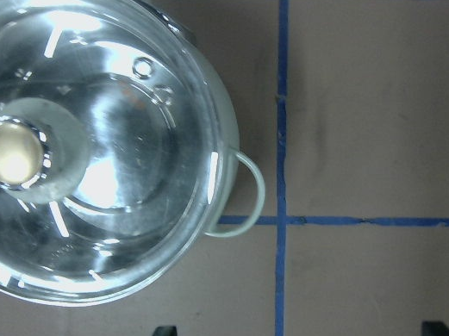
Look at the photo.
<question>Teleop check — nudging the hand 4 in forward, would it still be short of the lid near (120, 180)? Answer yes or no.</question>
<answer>Yes</answer>
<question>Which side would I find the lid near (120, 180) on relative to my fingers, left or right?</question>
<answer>Left</answer>
